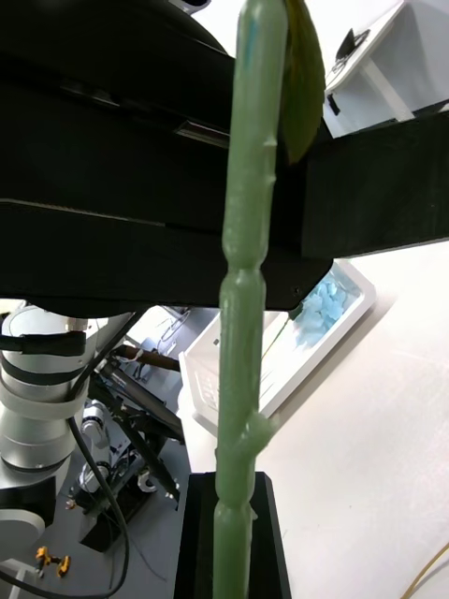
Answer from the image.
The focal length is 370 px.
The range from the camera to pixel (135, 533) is 2.164 m.
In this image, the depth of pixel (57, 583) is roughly 2.526 m.
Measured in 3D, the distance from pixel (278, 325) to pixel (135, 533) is 1.999 m.
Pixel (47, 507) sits 0.318 m from the camera.
